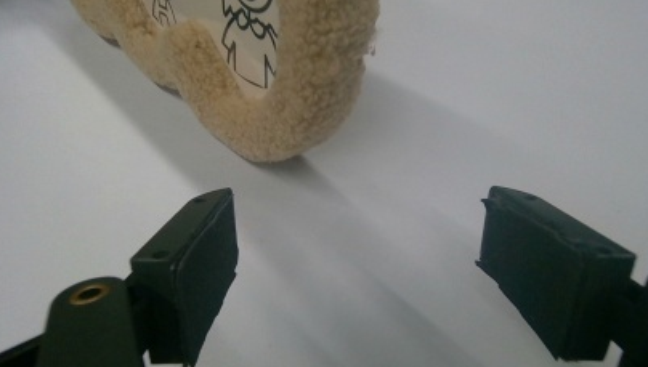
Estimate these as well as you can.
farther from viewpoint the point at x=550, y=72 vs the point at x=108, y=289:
the point at x=550, y=72
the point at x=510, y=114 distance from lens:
19.7 cm
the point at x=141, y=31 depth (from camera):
21.1 cm
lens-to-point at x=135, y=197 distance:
16.9 cm
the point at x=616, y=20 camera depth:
25.9 cm
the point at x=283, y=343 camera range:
12.5 cm
